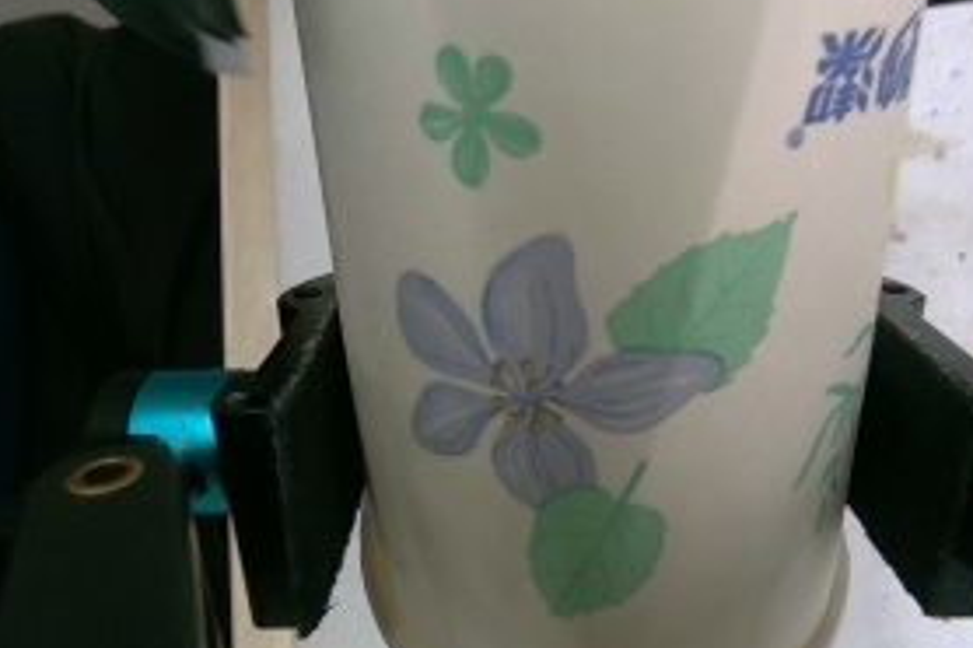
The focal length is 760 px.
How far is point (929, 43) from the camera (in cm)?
22.3
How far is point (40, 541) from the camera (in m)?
0.061
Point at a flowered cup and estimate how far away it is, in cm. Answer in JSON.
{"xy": [596, 295], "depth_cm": 6.8}
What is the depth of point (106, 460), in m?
0.071
